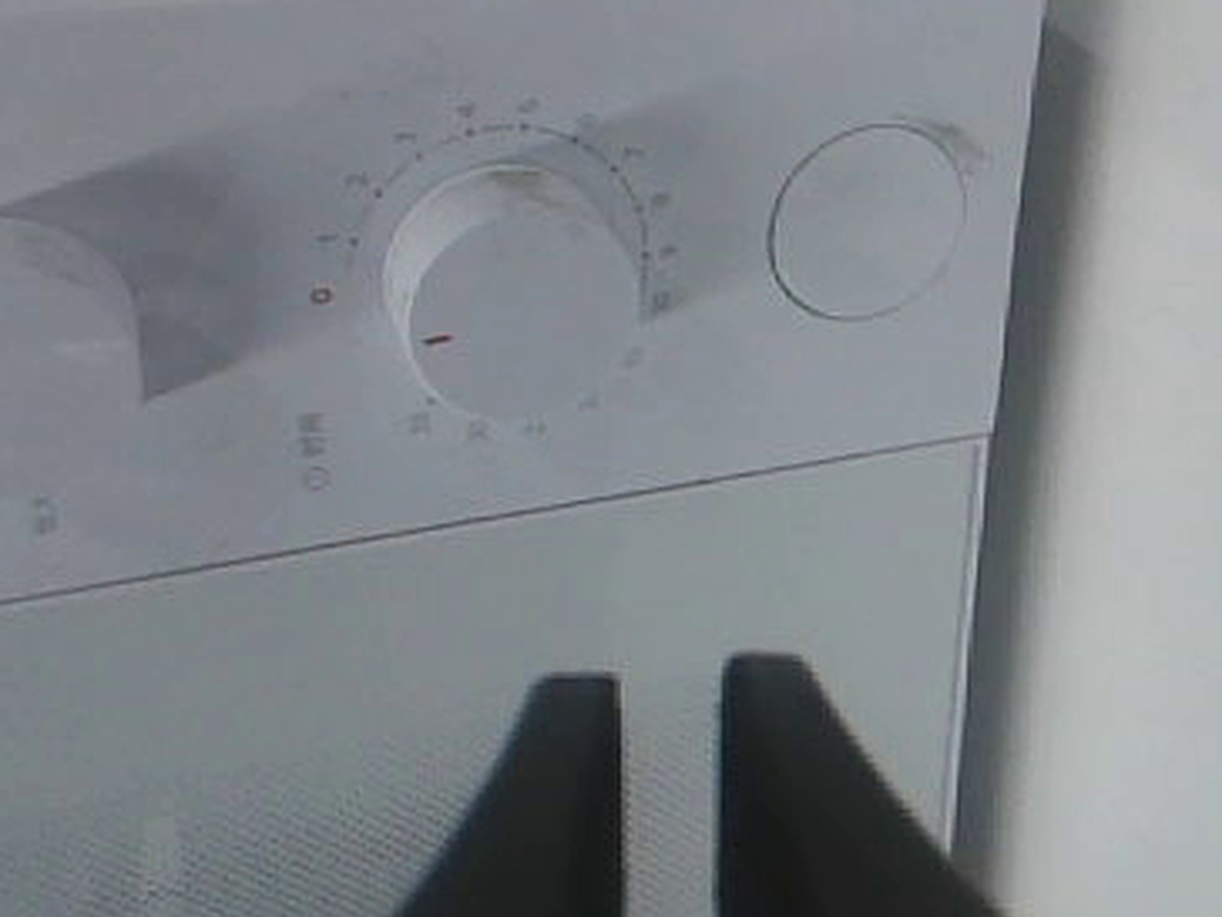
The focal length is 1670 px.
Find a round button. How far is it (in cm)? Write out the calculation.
Position in the image: (867, 220)
Edge pixels: (867, 125), (867, 317)
Apparent span = 317 - 125 = 192 px
Real span: about 3.4 cm
Depth = focal length * real span / apparent span = 1670 * 3.4 / 192 = 29.6 cm
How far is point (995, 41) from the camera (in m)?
0.275
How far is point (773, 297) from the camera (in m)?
0.281
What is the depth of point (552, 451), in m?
0.280
